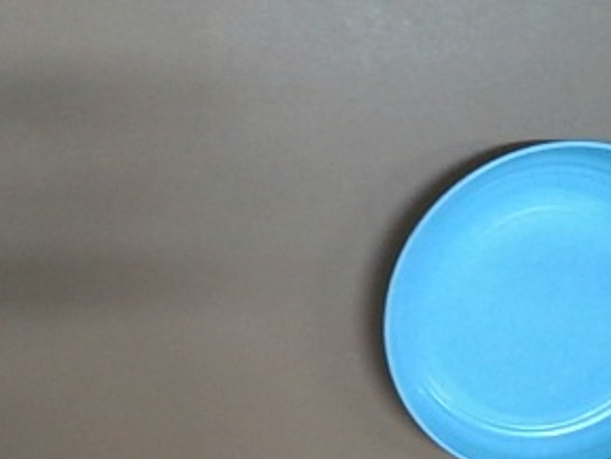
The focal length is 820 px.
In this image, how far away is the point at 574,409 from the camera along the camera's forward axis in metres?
0.492

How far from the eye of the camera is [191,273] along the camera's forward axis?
458 millimetres

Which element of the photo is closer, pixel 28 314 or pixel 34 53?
pixel 34 53

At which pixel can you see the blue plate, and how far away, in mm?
[559,309], 479 mm

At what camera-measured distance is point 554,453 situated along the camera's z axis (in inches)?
19.21

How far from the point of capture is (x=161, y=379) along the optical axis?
0.470 m

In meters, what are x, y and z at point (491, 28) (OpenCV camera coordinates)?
(0.099, -0.108, 0.446)

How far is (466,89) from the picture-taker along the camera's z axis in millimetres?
452

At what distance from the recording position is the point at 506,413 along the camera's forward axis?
19.23 inches

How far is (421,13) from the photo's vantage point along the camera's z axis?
0.440 meters

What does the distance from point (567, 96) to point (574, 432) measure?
0.642 feet

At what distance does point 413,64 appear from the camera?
44.6 centimetres

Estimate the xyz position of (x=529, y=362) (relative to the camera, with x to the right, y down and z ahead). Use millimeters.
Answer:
(129, 77, 484)

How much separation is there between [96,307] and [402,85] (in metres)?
0.210

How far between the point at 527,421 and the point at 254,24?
10.95 inches

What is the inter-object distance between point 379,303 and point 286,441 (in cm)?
10.0

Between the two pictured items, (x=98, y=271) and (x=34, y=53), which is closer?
(x=34, y=53)
